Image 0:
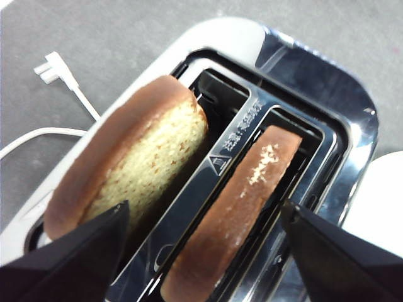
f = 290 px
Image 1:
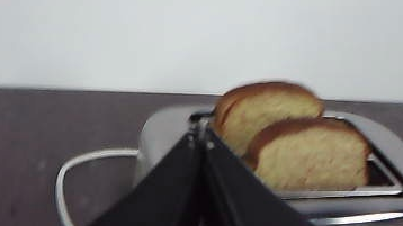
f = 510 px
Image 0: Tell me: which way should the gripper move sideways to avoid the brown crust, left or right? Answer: right
